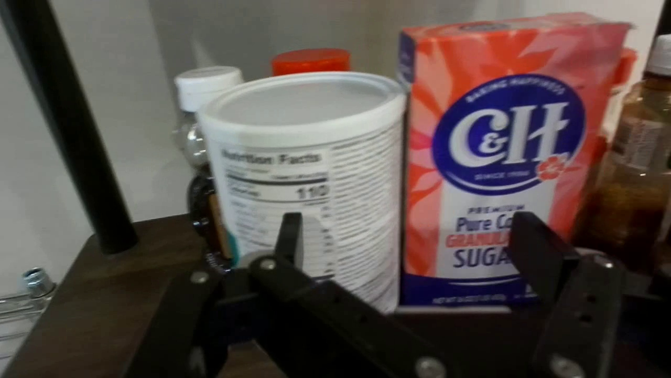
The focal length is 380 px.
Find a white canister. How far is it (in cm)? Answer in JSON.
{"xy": [315, 199], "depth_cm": 16.6}
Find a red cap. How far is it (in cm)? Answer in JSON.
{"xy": [310, 61], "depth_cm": 24.8}
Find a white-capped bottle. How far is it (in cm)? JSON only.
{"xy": [208, 86], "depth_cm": 22.4}
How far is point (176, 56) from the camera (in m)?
0.418
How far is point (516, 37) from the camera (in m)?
0.168
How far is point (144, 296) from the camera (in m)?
0.278
